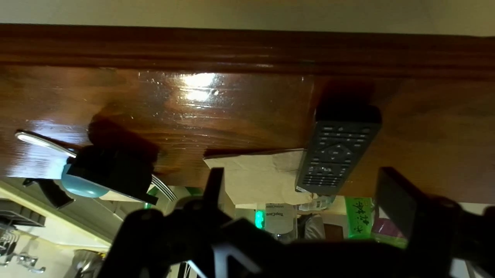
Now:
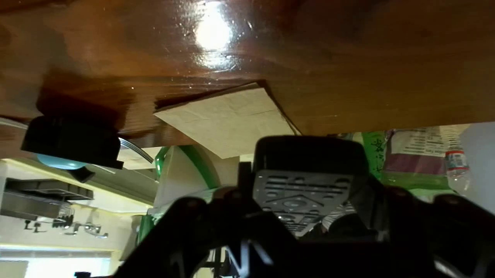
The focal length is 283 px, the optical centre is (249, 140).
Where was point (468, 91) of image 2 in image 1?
[456, 178]
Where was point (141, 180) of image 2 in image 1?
[98, 210]
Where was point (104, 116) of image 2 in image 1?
[151, 153]
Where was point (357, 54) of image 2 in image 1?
[391, 141]
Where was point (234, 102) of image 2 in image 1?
[278, 161]
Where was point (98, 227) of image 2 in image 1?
[34, 260]
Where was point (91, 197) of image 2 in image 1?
[42, 224]
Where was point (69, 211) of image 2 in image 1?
[12, 238]
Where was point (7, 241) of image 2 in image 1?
out of view
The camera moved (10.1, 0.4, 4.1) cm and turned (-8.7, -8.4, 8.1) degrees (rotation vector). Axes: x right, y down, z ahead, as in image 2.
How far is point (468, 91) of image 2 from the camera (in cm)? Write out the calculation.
Match in image 1: (456, 178)
Lens distortion: small
With the camera's turn undone = (456, 178) rotated by (8.7, 8.4, -8.1) degrees = (528, 100)
Shift in x = 528 − 468 = 60 px
Pixels from centre = 528 − 249 = 279 px
Depth = (focal length × move right − pixels from centre × move ahead) ÷ shift = (283 × 10.1 − 279 × 4.1) ÷ 60 = (2858.3 − 1143.9) ÷ 60 = 1714.4 ÷ 60 = 28.6 cm
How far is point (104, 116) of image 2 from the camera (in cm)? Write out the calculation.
Match in image 1: (151, 153)
Lens distortion: small
With the camera's turn undone = (151, 153) rotated by (8.7, 8.4, -8.1) degrees = (195, 121)
Shift in x = 195 − 104 = 91 px
Pixels from centre = 195 − 249 = -54 px
Depth = (focal length × move right − pixels from centre × move ahead) ÷ shift = (283 × 10.1 − (-54) × 4.1) ÷ 91 = (2858.3 − (-221.4)) ÷ 91 = 3079.7 ÷ 91 = 33.8 cm
